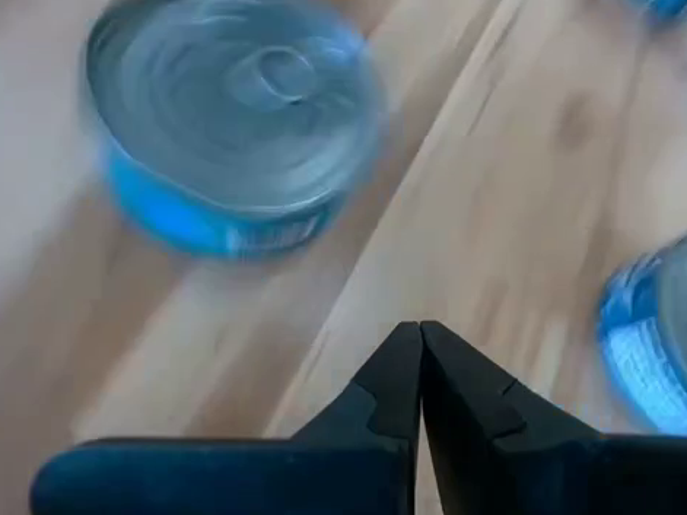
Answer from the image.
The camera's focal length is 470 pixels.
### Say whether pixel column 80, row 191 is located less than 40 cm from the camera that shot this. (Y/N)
Y

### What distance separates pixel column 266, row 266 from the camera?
Depth: 16.0 cm.

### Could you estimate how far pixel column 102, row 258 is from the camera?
The depth is 14.6 cm.

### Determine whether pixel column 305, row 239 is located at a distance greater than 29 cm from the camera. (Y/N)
N

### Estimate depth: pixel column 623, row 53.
Depth: 28.6 cm.

